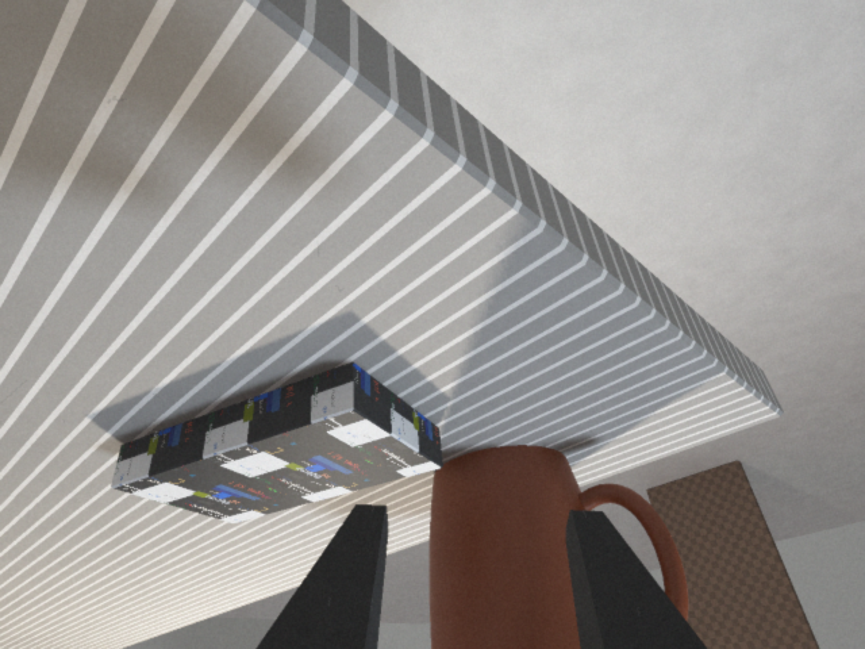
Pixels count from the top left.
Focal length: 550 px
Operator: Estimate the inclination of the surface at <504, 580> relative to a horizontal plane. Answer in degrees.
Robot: 87 deg.
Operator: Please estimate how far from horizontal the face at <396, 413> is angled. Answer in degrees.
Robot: 90 deg.
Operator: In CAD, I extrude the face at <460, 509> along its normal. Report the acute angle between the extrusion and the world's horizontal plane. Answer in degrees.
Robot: 8 deg.
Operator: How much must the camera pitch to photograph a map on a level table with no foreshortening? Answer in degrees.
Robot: 55 deg.
